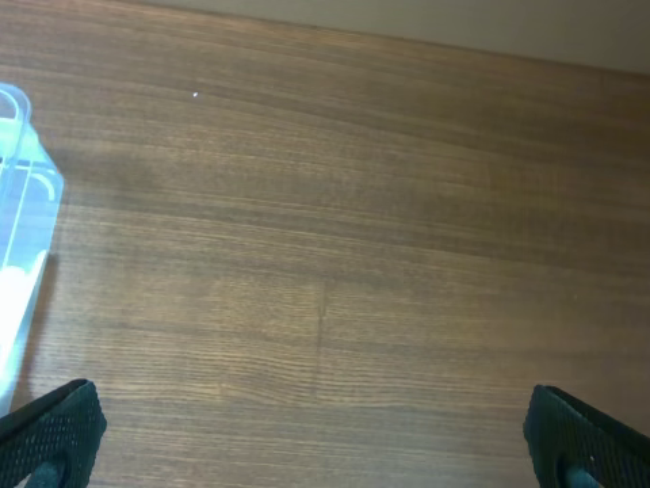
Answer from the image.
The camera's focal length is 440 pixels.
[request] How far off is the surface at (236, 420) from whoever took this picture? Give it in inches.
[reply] 13.1 inches
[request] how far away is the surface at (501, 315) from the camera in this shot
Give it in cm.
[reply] 40.4 centimeters
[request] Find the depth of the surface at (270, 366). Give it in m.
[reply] 0.352 meters
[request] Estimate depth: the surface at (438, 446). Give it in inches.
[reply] 14.0 inches
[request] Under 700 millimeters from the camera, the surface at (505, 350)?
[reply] Yes
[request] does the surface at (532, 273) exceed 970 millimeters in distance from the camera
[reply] No
